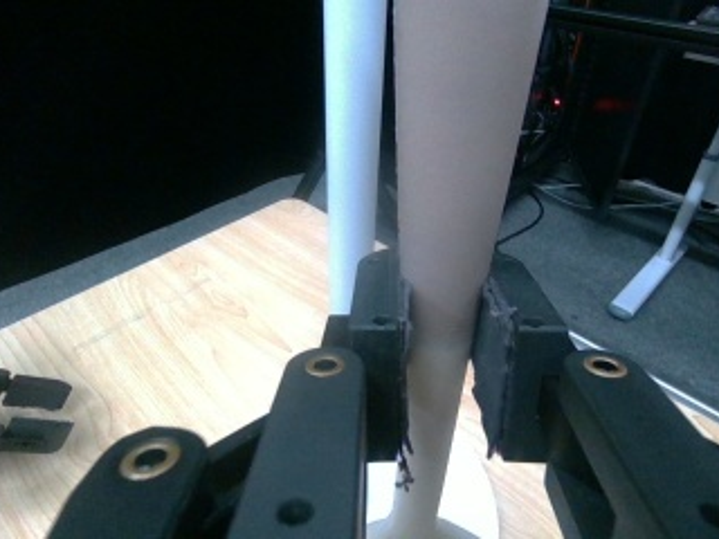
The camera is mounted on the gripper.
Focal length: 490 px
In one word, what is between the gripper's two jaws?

Pole

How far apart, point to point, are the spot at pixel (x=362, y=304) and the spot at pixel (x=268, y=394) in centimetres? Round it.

38 centimetres

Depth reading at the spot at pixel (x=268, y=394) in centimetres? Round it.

44 centimetres

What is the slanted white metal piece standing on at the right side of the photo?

The grey floor

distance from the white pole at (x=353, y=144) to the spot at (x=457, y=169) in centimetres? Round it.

10 centimetres

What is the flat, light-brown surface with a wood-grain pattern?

It is a wooden-looking tabletop.

